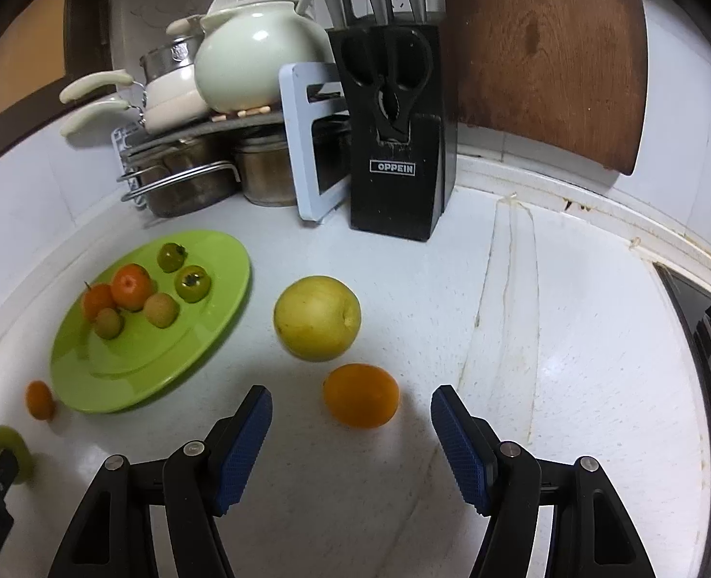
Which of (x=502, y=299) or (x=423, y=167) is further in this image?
(x=423, y=167)

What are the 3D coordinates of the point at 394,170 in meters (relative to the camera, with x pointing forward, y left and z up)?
(0.248, -0.035, 0.105)

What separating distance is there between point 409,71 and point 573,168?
293mm

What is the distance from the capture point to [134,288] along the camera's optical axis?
205mm

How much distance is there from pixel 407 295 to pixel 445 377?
7.5 centimetres

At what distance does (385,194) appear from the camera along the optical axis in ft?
0.87

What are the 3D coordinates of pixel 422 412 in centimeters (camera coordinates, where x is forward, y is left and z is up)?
(15.0, -3.7, -6.7)

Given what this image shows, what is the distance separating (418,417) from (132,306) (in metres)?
0.24

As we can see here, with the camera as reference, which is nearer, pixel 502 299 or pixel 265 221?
pixel 502 299

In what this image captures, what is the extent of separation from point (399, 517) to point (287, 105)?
293 mm

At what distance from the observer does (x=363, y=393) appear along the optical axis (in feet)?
0.43

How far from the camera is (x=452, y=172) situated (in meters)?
0.33

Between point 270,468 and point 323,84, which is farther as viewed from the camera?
point 323,84

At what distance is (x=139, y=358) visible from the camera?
0.18 metres

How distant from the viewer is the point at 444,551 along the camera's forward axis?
0.297 feet

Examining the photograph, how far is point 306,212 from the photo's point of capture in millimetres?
283

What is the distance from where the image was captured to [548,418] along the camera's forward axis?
136mm

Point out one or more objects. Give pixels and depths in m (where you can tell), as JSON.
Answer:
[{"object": "black knife block", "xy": [405, 160], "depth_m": 0.241}, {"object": "white counter", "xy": [563, 363], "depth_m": 0.164}, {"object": "cream pot", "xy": [256, 59]}, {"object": "two-tier rack", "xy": [309, 141], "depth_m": 0.245}, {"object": "wooden board", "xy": [549, 64]}]
